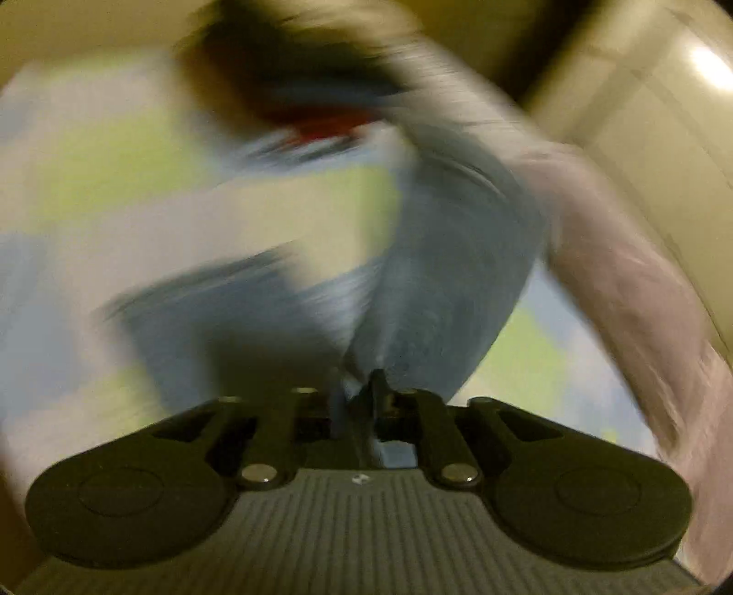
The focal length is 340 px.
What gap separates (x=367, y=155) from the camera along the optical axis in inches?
16.78

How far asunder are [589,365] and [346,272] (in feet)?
1.240

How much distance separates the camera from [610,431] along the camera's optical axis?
360 millimetres

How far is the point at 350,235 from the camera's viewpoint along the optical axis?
0.332 m

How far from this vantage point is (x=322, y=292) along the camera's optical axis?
0.917 feet

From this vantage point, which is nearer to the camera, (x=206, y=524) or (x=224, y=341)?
(x=206, y=524)

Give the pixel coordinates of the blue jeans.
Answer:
(449, 275)

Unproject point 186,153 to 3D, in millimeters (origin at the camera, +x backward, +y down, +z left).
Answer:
(-291, -143, 172)

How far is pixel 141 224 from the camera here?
0.760ft

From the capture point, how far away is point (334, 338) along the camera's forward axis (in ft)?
0.853

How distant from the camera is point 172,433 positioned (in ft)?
0.245

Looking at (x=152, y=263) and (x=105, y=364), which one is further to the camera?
(x=152, y=263)

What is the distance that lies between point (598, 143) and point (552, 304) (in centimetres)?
174.2

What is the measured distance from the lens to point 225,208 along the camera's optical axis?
281 mm

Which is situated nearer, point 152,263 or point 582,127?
point 152,263

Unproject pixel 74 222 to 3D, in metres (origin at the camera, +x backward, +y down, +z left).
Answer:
(-0.202, -0.061, 0.230)

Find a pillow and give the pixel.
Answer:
[642, 284]

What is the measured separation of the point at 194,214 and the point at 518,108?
82.44 inches

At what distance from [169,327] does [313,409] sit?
0.155 m
